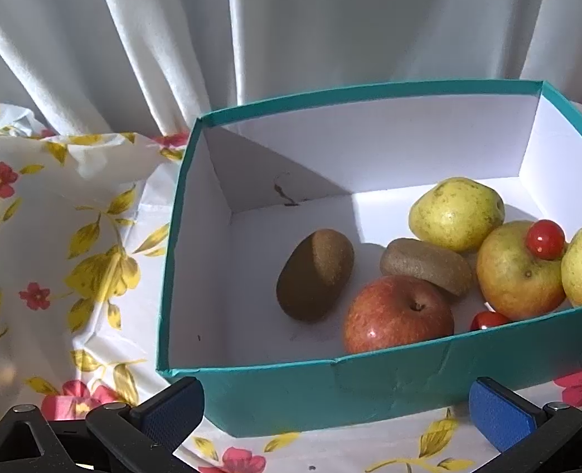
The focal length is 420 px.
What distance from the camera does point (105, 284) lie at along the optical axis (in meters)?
0.352

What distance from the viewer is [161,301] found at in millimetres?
191

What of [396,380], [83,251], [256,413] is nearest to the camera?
[396,380]

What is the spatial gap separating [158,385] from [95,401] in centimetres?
5.7

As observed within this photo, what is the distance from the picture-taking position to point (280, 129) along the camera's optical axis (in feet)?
1.045

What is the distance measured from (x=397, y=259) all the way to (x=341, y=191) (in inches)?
4.41

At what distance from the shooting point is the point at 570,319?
157 mm

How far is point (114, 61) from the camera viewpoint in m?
0.422

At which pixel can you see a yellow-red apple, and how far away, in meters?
(521, 269), 0.232 meters

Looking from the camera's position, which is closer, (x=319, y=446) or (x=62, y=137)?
(x=319, y=446)

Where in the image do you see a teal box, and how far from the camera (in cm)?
(390, 386), 18.8 cm

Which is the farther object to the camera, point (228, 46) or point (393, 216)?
point (228, 46)

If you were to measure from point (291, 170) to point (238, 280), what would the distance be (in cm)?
10.2

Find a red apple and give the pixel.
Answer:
(398, 313)

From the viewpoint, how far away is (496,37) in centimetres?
39.5

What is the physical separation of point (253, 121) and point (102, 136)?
18.7 centimetres

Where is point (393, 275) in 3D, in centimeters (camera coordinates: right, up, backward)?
(6.9, -2.6, -27.6)

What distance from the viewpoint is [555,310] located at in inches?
9.00

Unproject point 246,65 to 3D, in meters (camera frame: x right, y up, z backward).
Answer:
(-0.048, 0.176, -0.403)

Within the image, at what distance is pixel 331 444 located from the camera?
0.766 ft
